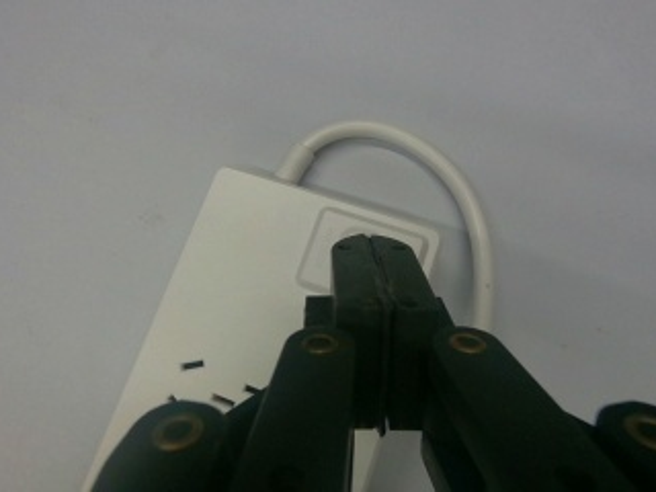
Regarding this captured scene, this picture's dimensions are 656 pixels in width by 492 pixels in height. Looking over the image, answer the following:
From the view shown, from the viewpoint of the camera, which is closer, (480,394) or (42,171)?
(480,394)

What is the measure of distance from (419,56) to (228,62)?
8.5 cm

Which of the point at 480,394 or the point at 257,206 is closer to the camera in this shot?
the point at 480,394

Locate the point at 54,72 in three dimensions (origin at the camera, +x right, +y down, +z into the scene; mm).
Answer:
(-131, -83, 212)

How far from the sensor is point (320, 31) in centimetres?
20.0

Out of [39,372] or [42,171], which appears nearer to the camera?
[39,372]

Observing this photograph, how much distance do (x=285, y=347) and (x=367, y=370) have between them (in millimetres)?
16

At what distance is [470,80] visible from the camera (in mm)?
187

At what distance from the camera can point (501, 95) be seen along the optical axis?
0.184 meters

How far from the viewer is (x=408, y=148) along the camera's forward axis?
17.9cm

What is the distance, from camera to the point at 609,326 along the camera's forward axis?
0.521 feet

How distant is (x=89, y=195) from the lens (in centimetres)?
19.4

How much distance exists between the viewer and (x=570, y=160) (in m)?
0.174

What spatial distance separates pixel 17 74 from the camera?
0.214 metres

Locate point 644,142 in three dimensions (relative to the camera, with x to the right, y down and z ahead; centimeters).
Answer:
(12.4, -4.1, 17.3)

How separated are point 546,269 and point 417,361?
11.4 cm

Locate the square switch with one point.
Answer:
(326, 251)

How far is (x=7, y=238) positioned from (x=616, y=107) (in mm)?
262
